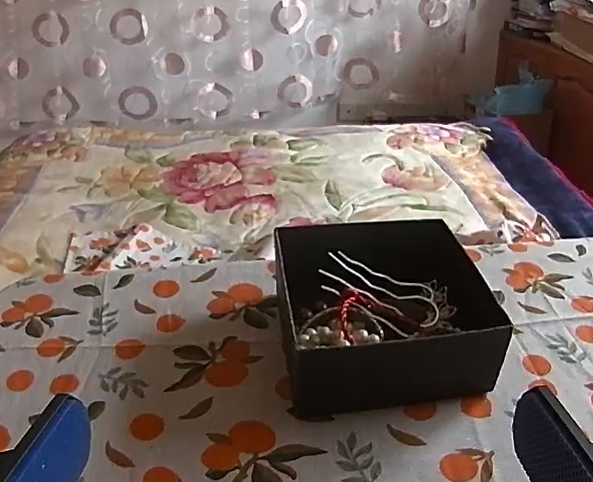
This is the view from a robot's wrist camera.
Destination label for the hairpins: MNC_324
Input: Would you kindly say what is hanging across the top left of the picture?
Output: It is a pale, sheer curtain with a pattern on it.
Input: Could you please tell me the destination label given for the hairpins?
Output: MNC_324
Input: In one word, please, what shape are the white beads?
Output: Round
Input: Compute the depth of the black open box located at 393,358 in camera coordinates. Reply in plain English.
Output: Looking through the camera, the black open box located at 393,358 is about 11.0 inches away.
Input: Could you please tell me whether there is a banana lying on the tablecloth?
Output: No, there is no banana lying on the tablecloth.
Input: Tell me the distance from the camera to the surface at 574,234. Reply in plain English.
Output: The distance from the camera to the surface at 574,234 is 40.1 inches.
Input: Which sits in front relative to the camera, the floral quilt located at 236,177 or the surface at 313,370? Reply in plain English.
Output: In the comparison between the floral quilt located at 236,177 and the surface at 313,370, the closer to the camera is the surface at 313,370.
